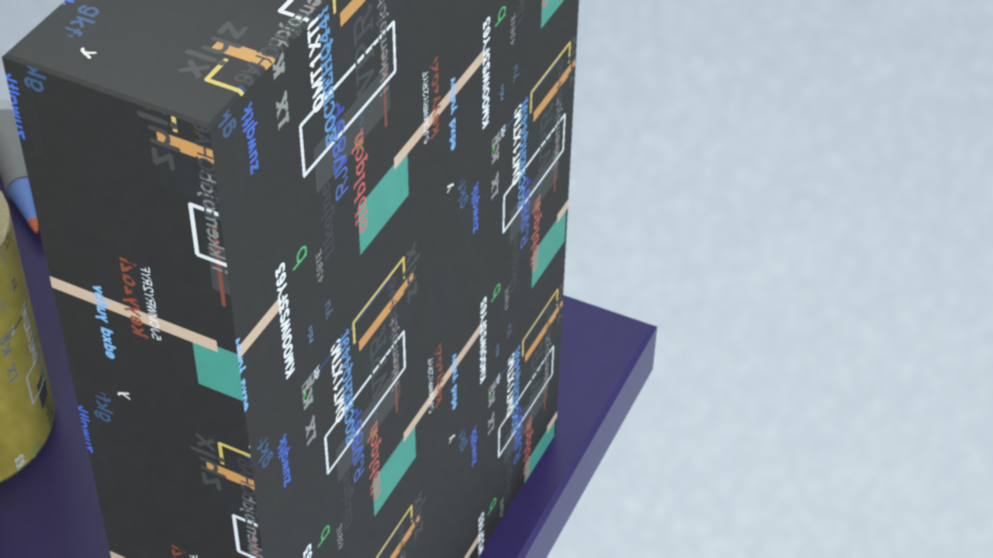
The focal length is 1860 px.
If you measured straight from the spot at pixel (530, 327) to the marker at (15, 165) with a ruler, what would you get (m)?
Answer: 0.28 meters.
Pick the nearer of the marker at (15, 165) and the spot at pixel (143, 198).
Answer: The spot at pixel (143, 198).
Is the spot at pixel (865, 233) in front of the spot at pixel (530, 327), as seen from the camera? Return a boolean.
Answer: False
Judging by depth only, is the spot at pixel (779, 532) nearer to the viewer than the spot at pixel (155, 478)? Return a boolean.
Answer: False
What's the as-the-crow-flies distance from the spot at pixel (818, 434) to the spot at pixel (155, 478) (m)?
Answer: 1.44 meters.
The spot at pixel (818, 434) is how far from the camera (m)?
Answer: 1.87 meters.
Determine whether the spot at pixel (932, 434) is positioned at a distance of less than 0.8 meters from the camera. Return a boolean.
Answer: False
